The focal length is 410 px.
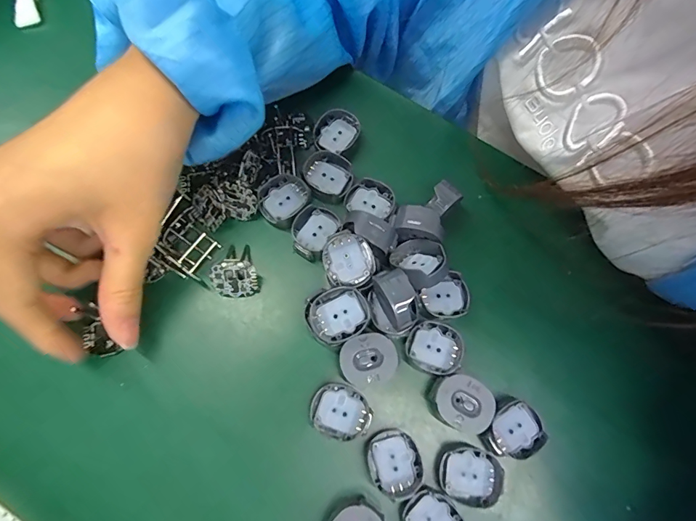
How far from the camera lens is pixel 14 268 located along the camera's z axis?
0.511 ft

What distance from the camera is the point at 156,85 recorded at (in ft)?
0.54

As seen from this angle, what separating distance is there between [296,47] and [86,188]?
0.13 meters

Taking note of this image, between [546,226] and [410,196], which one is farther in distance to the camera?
[410,196]

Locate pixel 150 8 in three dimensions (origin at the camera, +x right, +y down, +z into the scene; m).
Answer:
(-0.073, -0.092, 0.150)

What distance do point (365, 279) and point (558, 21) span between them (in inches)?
5.81

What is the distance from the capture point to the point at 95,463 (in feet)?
0.65

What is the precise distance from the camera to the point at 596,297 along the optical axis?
214 mm

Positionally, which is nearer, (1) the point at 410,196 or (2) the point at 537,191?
(2) the point at 537,191

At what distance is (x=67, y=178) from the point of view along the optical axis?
0.15 meters

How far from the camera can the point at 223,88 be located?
0.16m

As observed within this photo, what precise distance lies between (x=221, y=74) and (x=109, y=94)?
0.146ft

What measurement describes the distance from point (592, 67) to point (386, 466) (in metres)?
0.21

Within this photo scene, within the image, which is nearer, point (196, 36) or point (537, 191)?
point (196, 36)

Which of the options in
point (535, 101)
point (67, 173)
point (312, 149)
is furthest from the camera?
point (312, 149)

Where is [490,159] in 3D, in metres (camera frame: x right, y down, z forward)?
(0.086, -0.061, 0.248)

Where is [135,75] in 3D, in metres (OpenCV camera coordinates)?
(-0.086, -0.075, 0.165)

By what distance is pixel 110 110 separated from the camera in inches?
6.23

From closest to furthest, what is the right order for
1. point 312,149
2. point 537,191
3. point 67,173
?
point 67,173, point 537,191, point 312,149

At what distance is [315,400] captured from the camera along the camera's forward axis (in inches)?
7.89

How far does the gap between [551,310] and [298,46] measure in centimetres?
19.3

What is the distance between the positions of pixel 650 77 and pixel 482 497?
0.637 feet

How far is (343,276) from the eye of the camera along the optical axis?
209 millimetres
